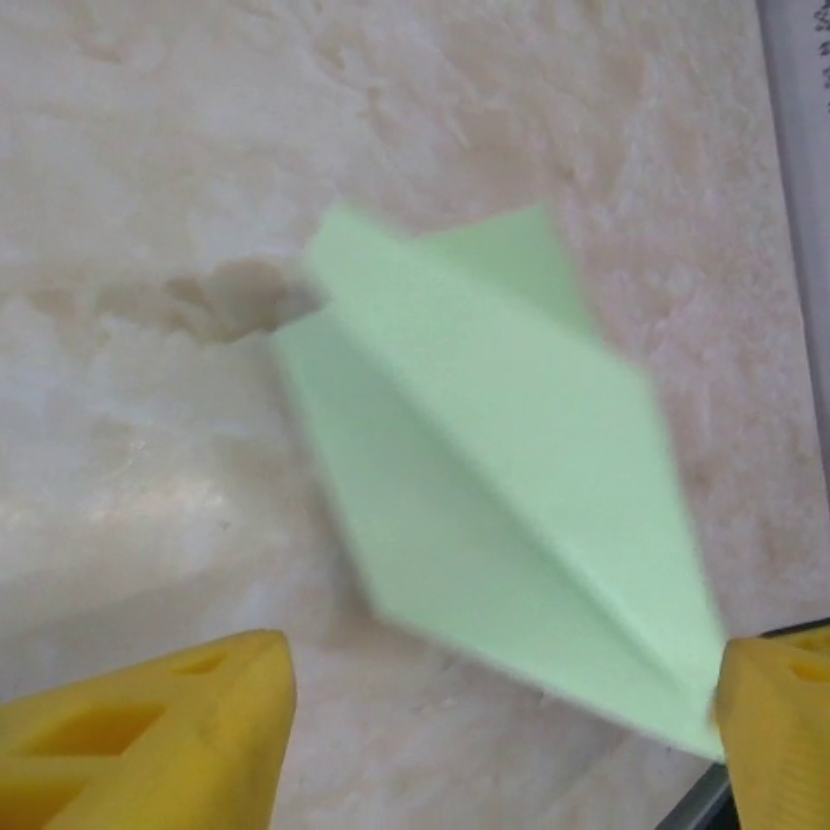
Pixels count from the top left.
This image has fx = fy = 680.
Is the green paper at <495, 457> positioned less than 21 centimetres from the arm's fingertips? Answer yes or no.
Yes.
